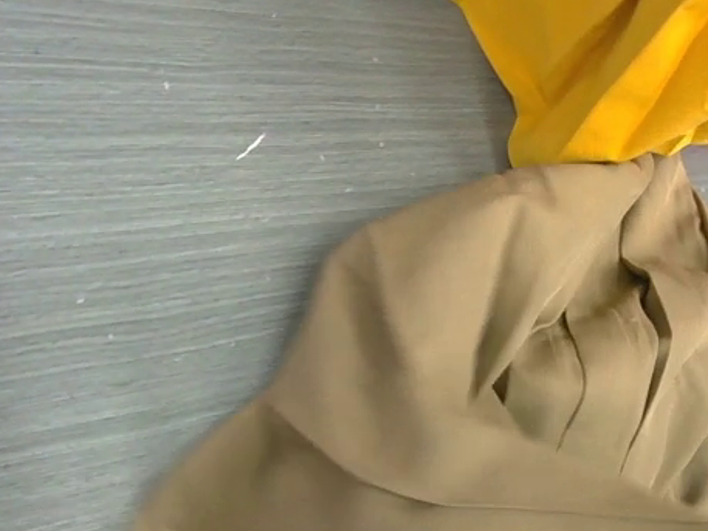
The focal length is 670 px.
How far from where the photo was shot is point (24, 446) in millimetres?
321

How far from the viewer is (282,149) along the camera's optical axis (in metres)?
0.371

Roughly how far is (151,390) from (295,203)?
118 millimetres

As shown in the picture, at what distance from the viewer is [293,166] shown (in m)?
0.372

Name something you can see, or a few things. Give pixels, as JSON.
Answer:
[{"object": "cloth", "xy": [510, 384]}]

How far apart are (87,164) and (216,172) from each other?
58mm

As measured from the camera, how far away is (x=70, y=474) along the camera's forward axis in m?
0.325

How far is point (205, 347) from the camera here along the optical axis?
1.144ft

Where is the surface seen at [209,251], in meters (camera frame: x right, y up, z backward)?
(-0.070, 0.006, -0.354)

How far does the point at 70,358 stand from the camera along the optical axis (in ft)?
1.084

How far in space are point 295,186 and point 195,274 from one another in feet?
0.228

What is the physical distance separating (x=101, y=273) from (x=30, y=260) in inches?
1.14

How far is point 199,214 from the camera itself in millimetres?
355

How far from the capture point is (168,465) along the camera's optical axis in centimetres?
33.8

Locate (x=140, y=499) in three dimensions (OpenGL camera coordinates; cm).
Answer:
(-9.9, -11.1, -33.2)
